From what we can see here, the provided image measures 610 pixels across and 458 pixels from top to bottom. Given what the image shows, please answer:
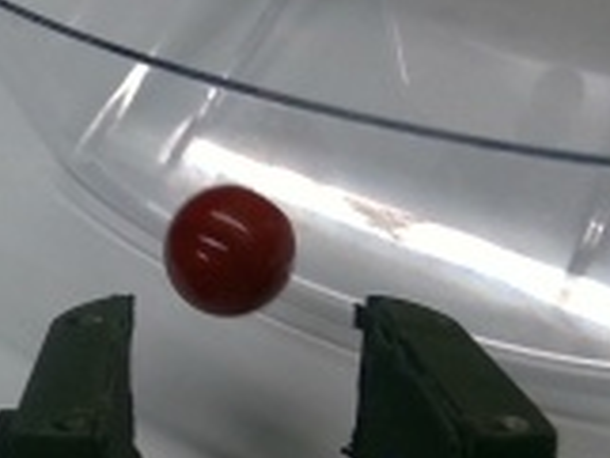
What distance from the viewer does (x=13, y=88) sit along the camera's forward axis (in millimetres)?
183

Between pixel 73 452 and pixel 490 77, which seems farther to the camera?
pixel 490 77

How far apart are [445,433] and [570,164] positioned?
0.094 meters

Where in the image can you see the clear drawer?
(517, 88)

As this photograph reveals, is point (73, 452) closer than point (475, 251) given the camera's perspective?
Yes

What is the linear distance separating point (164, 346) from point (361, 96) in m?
0.067

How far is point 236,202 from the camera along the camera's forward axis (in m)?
0.109

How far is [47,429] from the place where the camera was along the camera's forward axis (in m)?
0.067

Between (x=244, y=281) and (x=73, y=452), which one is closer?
(x=73, y=452)

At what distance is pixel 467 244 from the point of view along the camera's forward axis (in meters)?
0.148

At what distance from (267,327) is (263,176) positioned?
34mm

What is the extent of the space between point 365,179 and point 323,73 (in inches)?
1.21

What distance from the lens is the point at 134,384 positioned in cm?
13.5

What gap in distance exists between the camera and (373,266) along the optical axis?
0.147 m

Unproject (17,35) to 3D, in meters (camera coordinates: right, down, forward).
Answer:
(-0.069, -0.047, 0.195)

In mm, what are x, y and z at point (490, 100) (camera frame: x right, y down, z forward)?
(35, -24, 169)

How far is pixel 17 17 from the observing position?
19.9 centimetres

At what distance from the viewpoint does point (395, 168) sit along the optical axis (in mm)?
160
